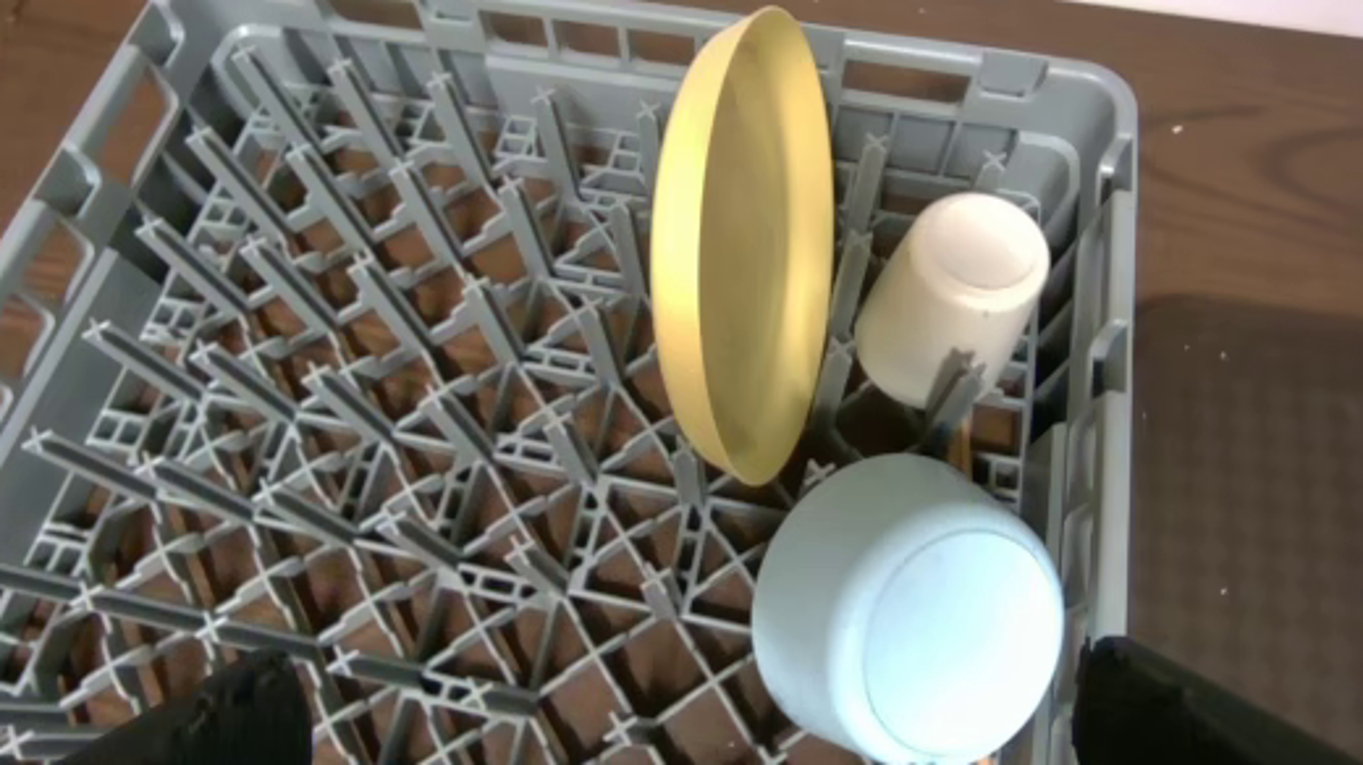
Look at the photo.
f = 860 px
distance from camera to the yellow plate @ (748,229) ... 37.9 centimeters
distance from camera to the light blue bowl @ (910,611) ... 28.7 centimeters
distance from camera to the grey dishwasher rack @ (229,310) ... 46.1 centimeters
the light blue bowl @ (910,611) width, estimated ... 10.8 centimeters
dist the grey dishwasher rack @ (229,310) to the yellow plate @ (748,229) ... 28.9 centimeters
